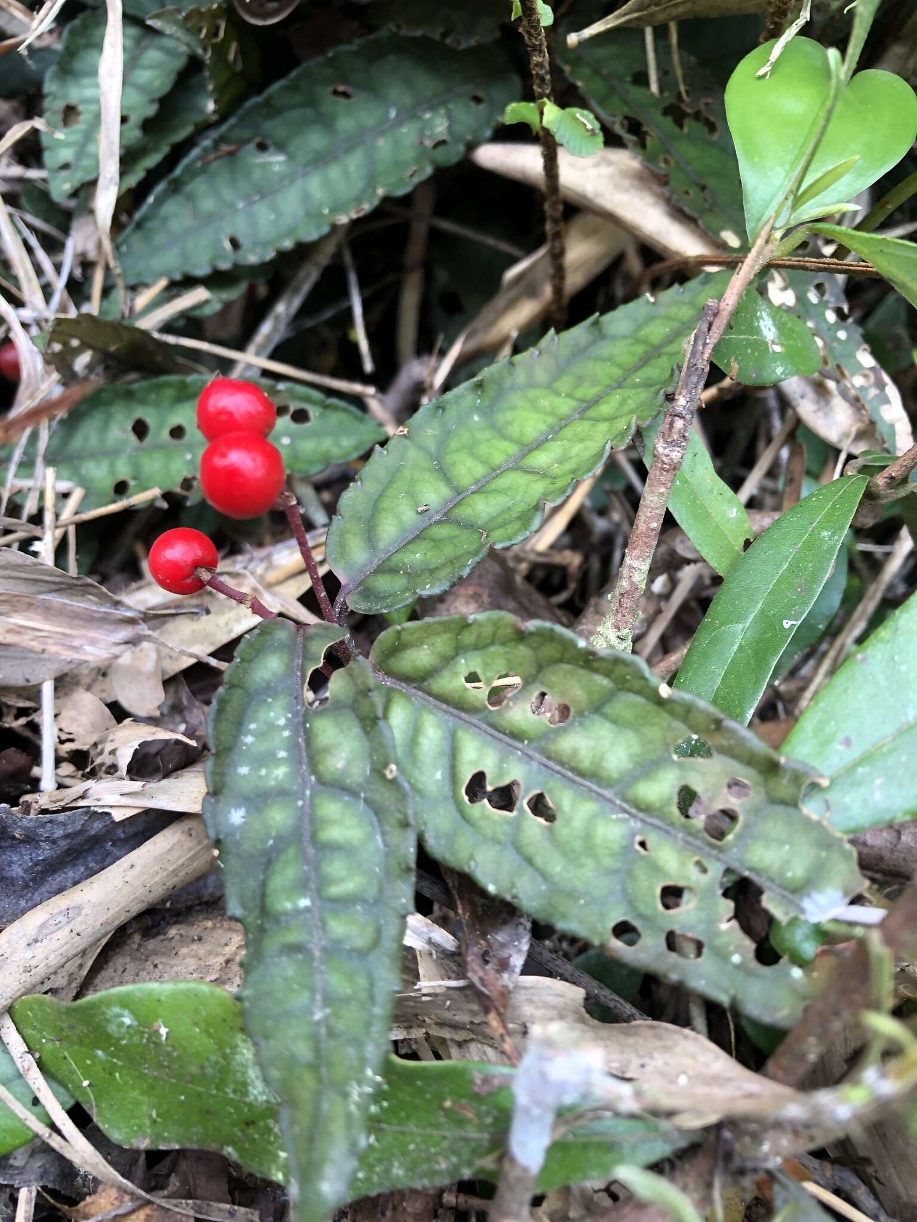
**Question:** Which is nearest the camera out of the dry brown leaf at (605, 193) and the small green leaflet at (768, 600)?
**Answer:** The small green leaflet is in front.

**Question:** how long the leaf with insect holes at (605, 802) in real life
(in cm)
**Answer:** 7 cm end to end.

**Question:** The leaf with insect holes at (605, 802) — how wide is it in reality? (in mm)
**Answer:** My estimate is 34 mm.

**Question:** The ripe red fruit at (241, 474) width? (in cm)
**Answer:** 1 cm, roughly.

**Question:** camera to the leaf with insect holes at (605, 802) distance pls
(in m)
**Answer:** Approximately 0.16 m.

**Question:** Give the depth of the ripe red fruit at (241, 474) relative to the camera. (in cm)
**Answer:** 17 cm.

